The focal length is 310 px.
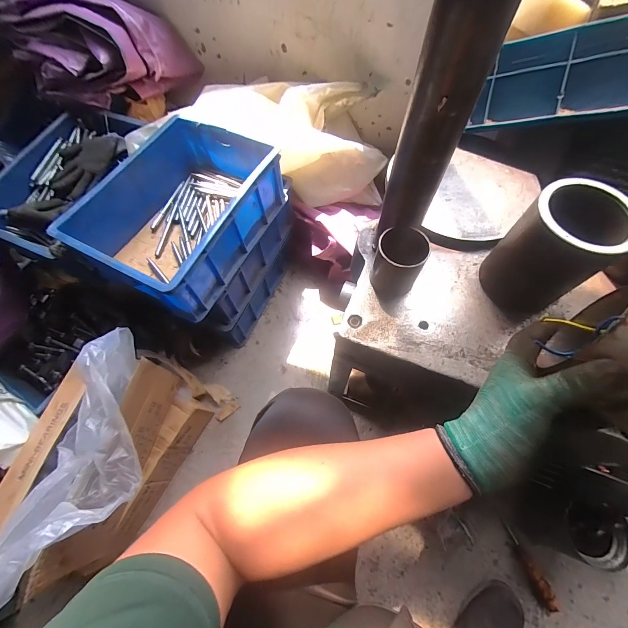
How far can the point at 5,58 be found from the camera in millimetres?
807

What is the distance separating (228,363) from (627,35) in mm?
982

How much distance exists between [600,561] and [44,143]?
148.5 centimetres

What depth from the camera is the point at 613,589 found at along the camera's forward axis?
0.661 metres

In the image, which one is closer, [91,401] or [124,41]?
[91,401]

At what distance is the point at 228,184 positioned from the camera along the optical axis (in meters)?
0.774

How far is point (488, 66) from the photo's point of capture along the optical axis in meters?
0.266

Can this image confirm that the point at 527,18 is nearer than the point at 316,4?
Yes

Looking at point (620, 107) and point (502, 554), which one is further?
point (502, 554)

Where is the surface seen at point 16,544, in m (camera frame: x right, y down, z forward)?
(-0.405, 0.314, 0.416)

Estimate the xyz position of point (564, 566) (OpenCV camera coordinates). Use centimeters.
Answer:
(56.1, 56.6, 68.3)

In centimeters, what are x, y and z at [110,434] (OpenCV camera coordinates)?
(-32.9, 19.5, 49.4)

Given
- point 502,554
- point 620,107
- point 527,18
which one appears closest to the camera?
point 620,107

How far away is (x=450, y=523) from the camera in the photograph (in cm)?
66.6

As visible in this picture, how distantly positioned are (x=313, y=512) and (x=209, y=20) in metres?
1.190

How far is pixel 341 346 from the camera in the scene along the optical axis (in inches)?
22.12

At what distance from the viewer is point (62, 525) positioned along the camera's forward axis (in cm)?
41.1

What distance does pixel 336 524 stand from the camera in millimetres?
270

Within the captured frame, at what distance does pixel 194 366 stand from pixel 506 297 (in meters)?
0.747

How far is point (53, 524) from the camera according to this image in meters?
0.415

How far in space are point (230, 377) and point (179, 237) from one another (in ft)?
1.317

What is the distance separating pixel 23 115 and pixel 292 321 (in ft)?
3.206

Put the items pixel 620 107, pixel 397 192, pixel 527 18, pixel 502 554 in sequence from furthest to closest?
pixel 502 554 → pixel 527 18 → pixel 620 107 → pixel 397 192
